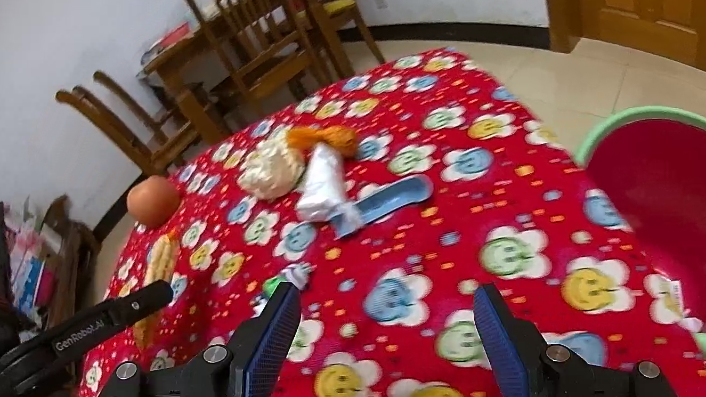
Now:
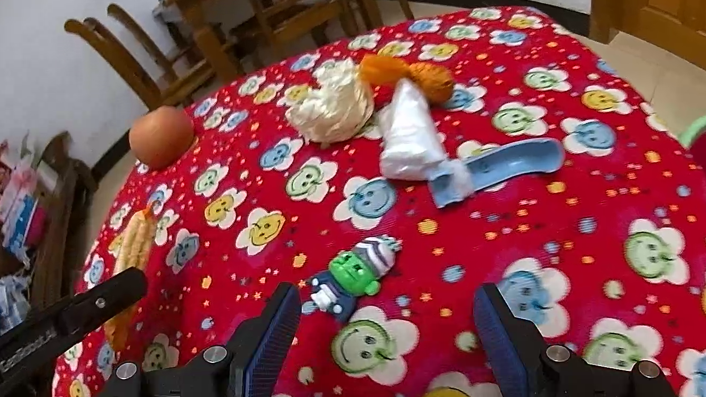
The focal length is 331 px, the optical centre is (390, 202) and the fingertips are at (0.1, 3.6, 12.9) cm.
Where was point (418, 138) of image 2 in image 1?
[322, 190]
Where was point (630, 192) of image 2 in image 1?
[494, 206]
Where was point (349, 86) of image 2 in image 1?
[277, 155]
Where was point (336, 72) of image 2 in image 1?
[268, 145]
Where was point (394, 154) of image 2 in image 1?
[304, 204]
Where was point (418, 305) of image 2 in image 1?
[322, 309]
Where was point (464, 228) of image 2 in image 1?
[357, 252]
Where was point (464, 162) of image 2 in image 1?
[354, 203]
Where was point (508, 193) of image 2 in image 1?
[391, 222]
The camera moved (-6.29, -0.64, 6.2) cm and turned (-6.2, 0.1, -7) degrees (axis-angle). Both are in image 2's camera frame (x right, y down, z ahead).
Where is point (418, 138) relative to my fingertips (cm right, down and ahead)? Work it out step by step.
In image 1: (322, 190)
Lens distortion: small
Without the rotation = (322, 190) rotated by (6.2, -0.1, 7) degrees = (325, 146)
Disparity in x = 325 - 418 = -93 px
Pixels from centre = 325 - 390 = -65 px
Depth = (focal length × move right - pixels from centre × move ahead) / disparity = (331 × (-6.29) - (-65) × 6.2) / (-93) = (-2081.99 - (-403)) / (-93) = -1678.99 / (-93) = 18.1 cm
Right of the camera = (x - centre x) × depth / focal length = (418 - 390) × 18.1 / 331 = 1.5 cm
Down from the camera = (y - centre y) × depth / focal length = (138 - 202) × 18.1 / 331 = -3.5 cm
From the fingertips = (right, down, depth) - fingertips = (1.5, -3.5, 18.1) - (0.1, 3.6, 12.9) = (1.4, -7.1, 5.2) cm
Would closing now pinch that exact spot? no
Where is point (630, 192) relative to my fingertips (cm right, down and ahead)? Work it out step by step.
In image 1: (494, 206)
Lens distortion: too large to triangulate
Depth ≈ 14.6 cm
Right of the camera ≈ 13.2 cm
Down from the camera ≈ -0.6 cm
From the fingertips = (right, down, depth) - fingertips = (13.2, -0.6, 14.6) - (0.1, 3.6, 12.9) = (13.1, -4.2, 1.7) cm
Would closing now pinch that exact spot? no
